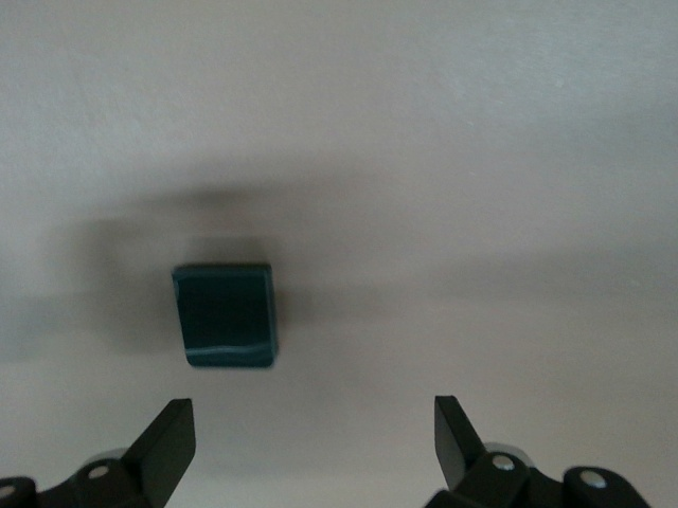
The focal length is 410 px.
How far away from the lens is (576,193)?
274mm

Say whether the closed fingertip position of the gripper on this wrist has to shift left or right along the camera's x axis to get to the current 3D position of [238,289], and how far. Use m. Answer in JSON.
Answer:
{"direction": "left", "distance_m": 0.063}

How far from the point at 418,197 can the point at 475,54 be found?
9.5 centimetres

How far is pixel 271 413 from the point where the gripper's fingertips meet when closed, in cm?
20.6

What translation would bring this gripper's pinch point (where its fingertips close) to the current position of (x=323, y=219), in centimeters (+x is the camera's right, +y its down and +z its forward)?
(-0.2, -8.6, 13.0)

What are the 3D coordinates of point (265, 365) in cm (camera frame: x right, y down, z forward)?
(-5.9, 8.5, 31.7)

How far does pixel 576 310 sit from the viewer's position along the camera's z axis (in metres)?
0.300

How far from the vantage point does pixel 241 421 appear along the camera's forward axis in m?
0.355

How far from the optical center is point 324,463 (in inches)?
14.26

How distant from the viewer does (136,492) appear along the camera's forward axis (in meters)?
0.093

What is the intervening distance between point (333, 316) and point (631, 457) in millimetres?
275

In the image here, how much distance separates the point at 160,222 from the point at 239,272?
0.238ft

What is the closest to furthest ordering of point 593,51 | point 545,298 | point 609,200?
point 593,51, point 609,200, point 545,298

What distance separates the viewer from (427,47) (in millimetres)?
254

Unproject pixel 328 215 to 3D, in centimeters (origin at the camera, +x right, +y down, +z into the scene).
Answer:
(-0.9, -2.9, 29.2)

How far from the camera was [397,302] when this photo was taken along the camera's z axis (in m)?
0.309

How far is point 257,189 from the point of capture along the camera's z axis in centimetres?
29.1

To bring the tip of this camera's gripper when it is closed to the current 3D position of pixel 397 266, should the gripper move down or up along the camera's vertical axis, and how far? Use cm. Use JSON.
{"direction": "up", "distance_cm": 5.2}

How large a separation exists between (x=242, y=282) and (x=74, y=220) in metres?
0.139

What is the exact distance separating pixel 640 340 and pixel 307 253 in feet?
0.843

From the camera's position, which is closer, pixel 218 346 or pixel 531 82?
pixel 531 82

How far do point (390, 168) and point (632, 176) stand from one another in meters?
0.160

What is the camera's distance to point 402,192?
0.283m

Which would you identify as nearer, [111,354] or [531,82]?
[531,82]

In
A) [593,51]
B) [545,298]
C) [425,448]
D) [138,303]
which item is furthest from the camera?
[425,448]

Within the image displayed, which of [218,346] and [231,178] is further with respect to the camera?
[218,346]

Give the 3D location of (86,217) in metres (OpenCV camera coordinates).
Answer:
(-0.193, -0.029, 0.307)
